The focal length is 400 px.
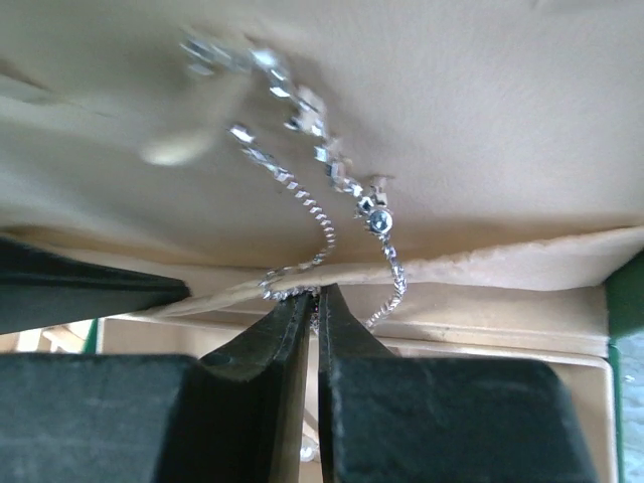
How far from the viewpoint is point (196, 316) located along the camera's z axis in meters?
0.183

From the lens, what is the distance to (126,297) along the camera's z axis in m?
0.130

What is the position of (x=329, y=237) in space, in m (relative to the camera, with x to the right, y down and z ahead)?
(0.000, 0.000, 0.124)

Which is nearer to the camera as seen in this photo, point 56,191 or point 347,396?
point 347,396

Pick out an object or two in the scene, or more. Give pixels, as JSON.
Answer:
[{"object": "chain", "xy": [323, 224]}]

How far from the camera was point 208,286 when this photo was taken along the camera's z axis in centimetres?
16.6

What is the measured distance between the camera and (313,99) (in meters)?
0.061

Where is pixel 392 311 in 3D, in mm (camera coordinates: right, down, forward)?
(24, 27, 151)

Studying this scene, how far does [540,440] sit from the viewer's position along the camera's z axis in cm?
3.0

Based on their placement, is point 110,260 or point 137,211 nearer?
point 137,211

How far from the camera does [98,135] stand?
7.8cm

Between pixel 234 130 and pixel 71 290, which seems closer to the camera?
pixel 234 130

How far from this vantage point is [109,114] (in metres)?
0.071

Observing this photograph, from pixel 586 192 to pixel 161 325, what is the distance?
231mm

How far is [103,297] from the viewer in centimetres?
12.5

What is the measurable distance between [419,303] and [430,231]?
4.7 cm

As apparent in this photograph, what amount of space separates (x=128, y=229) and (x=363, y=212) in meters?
0.091
